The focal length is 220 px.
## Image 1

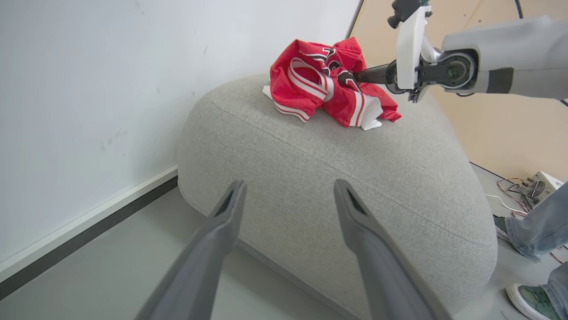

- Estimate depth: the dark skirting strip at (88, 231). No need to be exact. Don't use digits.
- four hundred twenty-two millimetres
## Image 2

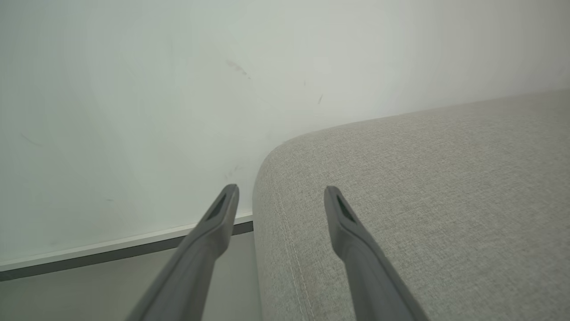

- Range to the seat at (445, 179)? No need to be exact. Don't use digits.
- one hundred ninety-seven millimetres
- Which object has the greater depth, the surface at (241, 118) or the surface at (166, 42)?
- the surface at (241, 118)
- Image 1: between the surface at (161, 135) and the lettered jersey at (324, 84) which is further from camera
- the surface at (161, 135)
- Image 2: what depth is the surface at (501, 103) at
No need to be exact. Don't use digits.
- three hundred twenty-four millimetres
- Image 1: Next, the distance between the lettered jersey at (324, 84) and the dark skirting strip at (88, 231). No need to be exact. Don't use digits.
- five hundred thirty millimetres
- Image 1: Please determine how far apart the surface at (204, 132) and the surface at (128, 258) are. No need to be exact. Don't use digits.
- three hundred twenty millimetres
